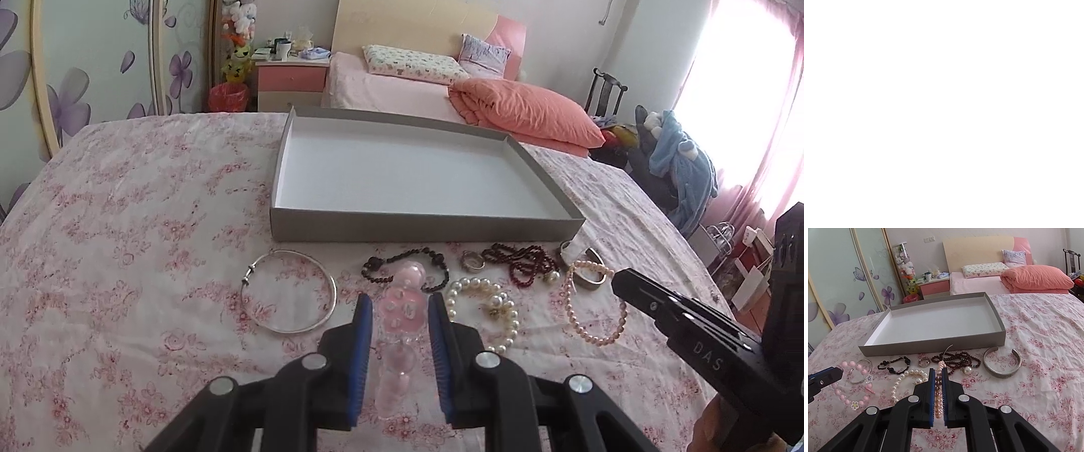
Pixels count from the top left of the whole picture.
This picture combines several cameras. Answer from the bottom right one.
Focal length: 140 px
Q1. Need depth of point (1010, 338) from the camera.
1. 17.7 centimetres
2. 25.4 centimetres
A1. 2.

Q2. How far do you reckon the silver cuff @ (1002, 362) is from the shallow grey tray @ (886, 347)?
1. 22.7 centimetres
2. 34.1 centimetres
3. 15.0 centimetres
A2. 1.

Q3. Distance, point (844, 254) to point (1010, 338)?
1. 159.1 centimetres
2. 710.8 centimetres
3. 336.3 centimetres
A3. 1.

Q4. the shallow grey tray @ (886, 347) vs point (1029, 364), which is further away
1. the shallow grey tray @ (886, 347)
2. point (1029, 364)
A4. 1.

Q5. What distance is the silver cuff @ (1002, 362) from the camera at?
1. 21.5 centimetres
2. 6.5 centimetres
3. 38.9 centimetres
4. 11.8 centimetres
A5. 1.

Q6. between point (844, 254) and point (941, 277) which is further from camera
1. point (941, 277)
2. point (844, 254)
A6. 1.

